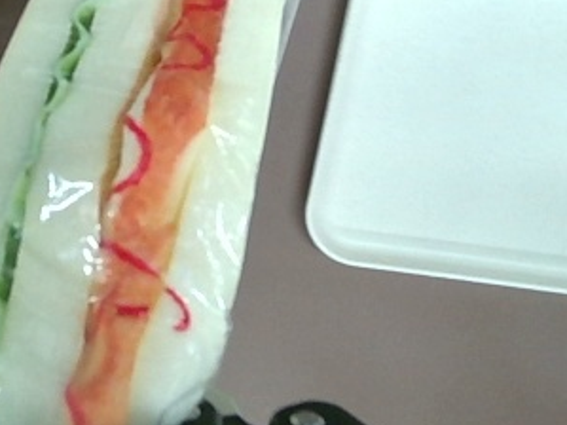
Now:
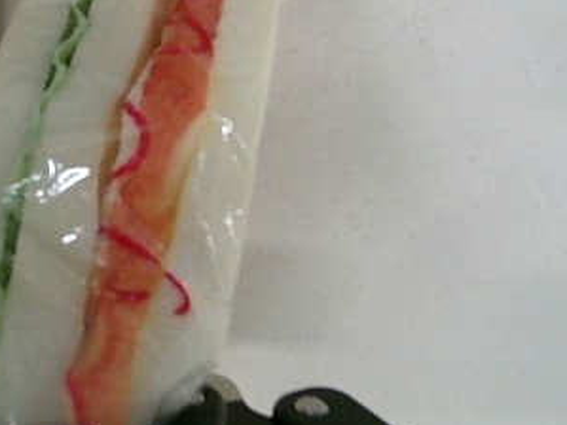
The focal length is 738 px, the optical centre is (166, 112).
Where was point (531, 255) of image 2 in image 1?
out of view
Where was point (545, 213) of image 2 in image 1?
out of view
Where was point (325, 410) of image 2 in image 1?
on the gripper
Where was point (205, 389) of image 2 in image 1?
on the gripper
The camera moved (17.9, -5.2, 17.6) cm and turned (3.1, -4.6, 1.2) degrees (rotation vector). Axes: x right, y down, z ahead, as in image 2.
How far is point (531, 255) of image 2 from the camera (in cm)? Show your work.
Match in image 1: out of view, so can't triangulate
Depth ≈ 18.4 cm
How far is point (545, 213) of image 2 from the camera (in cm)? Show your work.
Match in image 1: out of view, so can't triangulate
Depth ≈ 18.1 cm
